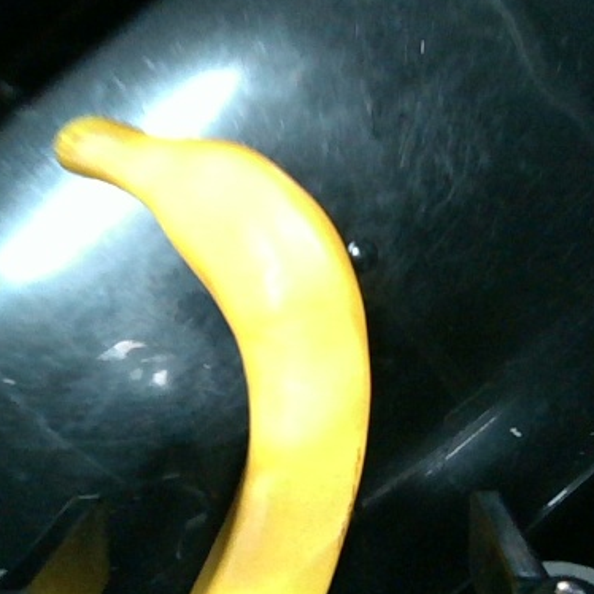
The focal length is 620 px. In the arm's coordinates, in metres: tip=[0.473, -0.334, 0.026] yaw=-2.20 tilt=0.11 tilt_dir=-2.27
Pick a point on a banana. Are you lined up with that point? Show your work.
Banana: at (288, 364)
Spot straight below the gripper: (291, 508)
Offset right in the image ≈ 0.000 m
Offset up in the image ≈ 0.041 m
Image right, in the arm's axes = (cos(yaw), sin(yaw)) = (cos(-2.20), sin(-2.20)) = (-0.589, -0.808)
Image up, in the arm's axes = (-sin(yaw), cos(yaw)) = (0.808, -0.589)
Move = offset right * image right + offset up * image up = 0.000 * (-0.589, -0.808) + 0.041 * (0.808, -0.589) = (0.033, -0.024) m
Goal = tip + move = (0.473, -0.334) + (0.033, -0.024) = (0.506, -0.358) m
Distance to move = sqrt(0.033^2 + (-0.024)^2) = 0.041 m
Lined up (within 0.02 m)? 0.041 >= 0.02, so no
